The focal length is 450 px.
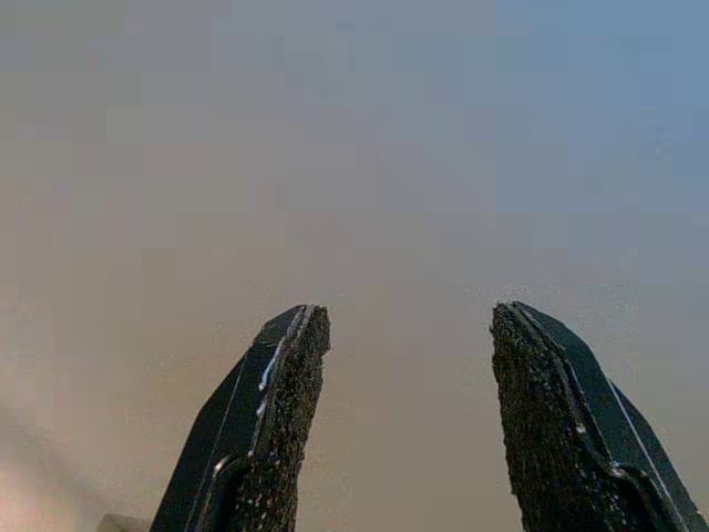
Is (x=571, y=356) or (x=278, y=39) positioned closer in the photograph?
(x=571, y=356)

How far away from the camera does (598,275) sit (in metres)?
0.243

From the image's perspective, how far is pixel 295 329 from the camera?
0.091 m

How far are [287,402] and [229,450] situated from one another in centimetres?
1.7

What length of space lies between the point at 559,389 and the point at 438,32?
6.03 inches

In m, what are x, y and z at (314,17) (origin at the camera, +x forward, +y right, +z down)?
(0.184, -0.018, -0.101)

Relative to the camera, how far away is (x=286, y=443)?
8.1 cm

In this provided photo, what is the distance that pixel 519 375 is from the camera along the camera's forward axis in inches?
3.61

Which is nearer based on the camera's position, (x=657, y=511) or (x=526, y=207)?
(x=657, y=511)

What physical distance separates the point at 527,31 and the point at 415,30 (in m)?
0.043

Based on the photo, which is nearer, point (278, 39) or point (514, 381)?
point (514, 381)

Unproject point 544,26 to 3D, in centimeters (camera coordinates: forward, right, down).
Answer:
(17.0, 7.0, -9.0)

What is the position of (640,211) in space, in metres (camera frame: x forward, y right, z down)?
(0.214, 0.134, -0.026)

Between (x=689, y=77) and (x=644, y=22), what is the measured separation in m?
0.030

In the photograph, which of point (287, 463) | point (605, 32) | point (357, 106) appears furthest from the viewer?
point (357, 106)

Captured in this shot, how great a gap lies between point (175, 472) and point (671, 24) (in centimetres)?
20.6

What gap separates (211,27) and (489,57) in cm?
11.8

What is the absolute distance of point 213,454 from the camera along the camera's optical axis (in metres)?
0.066

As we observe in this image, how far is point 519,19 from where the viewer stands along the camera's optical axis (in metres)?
0.170

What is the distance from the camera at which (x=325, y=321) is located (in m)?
0.111

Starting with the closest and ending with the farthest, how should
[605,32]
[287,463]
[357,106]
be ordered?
[287,463] → [605,32] → [357,106]

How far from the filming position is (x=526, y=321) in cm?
9.2

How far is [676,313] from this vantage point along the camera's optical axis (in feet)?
0.821
